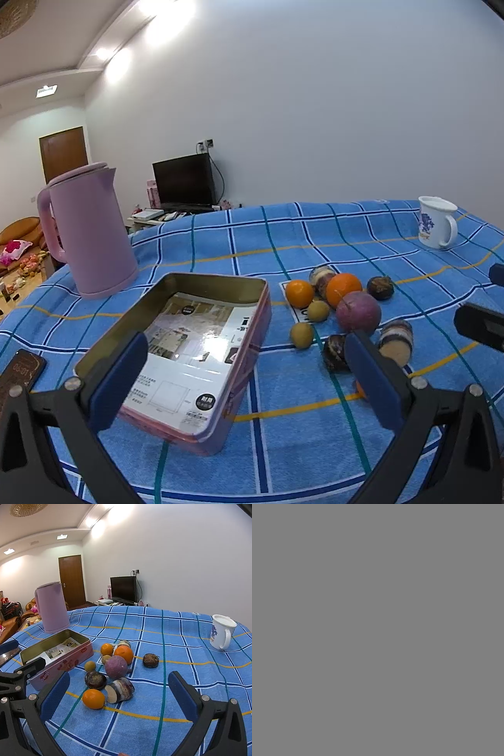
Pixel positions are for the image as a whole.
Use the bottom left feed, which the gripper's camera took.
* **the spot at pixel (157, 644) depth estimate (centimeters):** 35.9
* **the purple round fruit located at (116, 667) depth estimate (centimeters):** 21.9
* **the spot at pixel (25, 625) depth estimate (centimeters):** 156.7
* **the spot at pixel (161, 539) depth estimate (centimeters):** 124.1
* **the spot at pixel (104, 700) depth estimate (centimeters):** 17.7
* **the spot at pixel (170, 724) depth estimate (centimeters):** 13.7
